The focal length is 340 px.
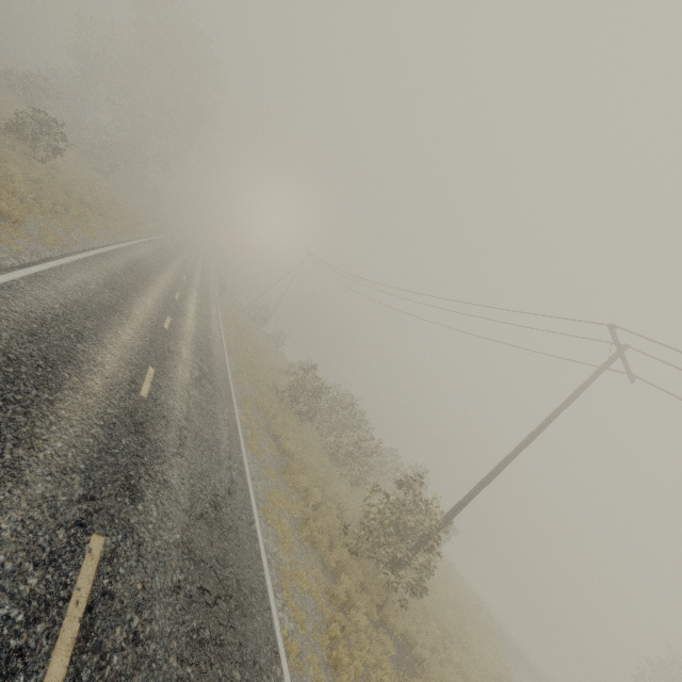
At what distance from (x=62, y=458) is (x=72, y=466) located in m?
0.18

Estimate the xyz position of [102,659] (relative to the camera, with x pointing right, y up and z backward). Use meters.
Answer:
(-2.48, -3.31, -3.55)

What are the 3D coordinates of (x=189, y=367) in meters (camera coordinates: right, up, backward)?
(-5.40, -0.93, -12.13)

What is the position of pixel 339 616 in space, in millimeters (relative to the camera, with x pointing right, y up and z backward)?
(-37, -6434, -7965)

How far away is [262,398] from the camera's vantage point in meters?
18.3

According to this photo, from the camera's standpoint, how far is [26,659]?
309cm

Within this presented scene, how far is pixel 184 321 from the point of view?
16344 mm

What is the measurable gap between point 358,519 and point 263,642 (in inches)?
400

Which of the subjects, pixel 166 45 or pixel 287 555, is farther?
pixel 166 45

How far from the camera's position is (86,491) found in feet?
16.1

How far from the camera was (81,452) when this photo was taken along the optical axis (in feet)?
17.6

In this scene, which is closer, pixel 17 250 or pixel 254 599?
pixel 254 599

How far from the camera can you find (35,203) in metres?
13.1

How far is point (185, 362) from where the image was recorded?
12195 mm

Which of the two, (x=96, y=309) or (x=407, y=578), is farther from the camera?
(x=407, y=578)

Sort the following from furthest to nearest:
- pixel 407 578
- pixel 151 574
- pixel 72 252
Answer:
pixel 72 252, pixel 407 578, pixel 151 574

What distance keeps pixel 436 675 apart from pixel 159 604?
9.09 m

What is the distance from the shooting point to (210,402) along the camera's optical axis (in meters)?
11.4

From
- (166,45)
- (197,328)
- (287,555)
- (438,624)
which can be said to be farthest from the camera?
(166,45)

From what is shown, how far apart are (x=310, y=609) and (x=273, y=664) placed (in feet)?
7.92

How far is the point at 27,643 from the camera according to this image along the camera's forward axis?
3174 millimetres

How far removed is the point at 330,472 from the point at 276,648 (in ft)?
39.1
